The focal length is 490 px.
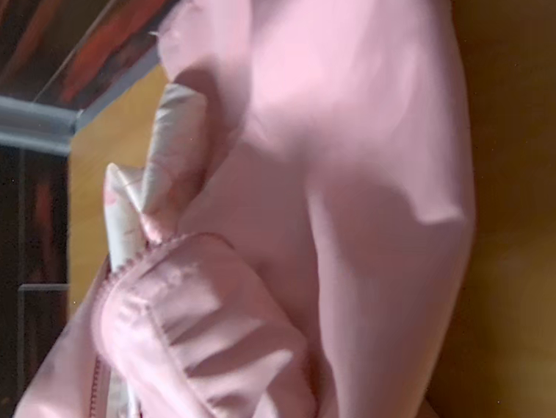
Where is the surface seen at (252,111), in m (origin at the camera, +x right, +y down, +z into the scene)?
(-0.010, -0.038, 0.222)

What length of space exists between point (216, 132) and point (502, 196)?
0.132m

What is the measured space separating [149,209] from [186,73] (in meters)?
0.090

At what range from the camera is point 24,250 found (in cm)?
67.5

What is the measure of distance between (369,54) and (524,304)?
9.8 cm

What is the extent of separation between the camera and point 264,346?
0.138 metres

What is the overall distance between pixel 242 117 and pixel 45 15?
0.289m

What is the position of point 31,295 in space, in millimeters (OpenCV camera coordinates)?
(-321, 110, 671)

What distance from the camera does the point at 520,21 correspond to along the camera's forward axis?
17.1cm

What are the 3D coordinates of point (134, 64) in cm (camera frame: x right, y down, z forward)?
(-13.6, -12.8, 51.0)

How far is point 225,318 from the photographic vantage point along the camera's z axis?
0.148 meters

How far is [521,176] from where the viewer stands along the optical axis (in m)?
0.164

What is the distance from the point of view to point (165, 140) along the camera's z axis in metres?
0.226

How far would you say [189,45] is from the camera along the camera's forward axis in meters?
0.265

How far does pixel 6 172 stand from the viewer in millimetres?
678

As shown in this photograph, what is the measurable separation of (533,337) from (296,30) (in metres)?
0.141

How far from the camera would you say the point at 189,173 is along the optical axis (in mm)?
217
